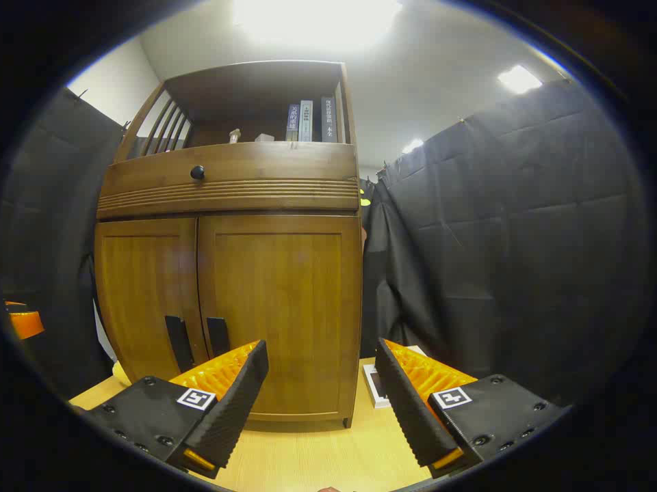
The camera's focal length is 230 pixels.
Please determine how far apart the brown wooden shoe cabinet at [231, 192] and the round knob at [196, 173] are. Give it in cm. Tell me briefly.
About 7.9 cm.
Please estimate how far the dark vertical handle at [177, 343] lies from the spot at pixel [152, 210]. Give it in cm. Tell me briefly.
Estimated: 28.0 cm.
I'd like the distance from the camera to the spot at pixel [434, 186]. Give it in cm. Tell me briefly.
96.5 cm.
What's the distance to the round knob at [196, 173] from the camera position, in cm? Tell me briefly.
30.5 cm or so.
Looking at this photo, what's the depth of the dark vertical handle at [177, 343], in cm? Tell me briefly.
28.9 cm.
Judging from the image, how far is the spot at pixel [361, 251] from the spot at pixel [434, 186], in cm? Tell me briefly.
Just about 85.1 cm.
What is the depth value of the brown wooden shoe cabinet at [231, 192], in cm? Answer in a sentence.
I'd estimate 32.7 cm.
How far apart are the spot at pixel [469, 128] and the spot at pixel [285, 354] in real space, point to point, in cm? Tell me briefly.
Estimated: 118.3 cm.
